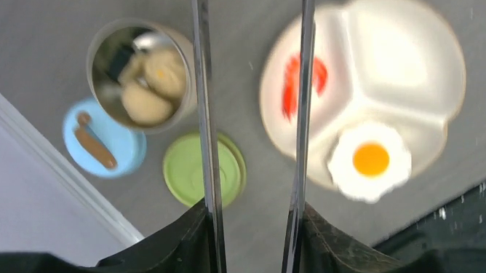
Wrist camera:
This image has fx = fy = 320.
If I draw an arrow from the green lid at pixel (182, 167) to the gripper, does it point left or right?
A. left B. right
B
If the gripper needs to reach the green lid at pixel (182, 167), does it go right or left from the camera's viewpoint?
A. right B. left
B
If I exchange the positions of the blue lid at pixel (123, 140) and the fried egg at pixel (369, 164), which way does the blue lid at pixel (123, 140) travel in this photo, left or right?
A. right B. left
A
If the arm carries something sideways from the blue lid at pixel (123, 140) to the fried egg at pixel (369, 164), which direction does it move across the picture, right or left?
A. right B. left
A
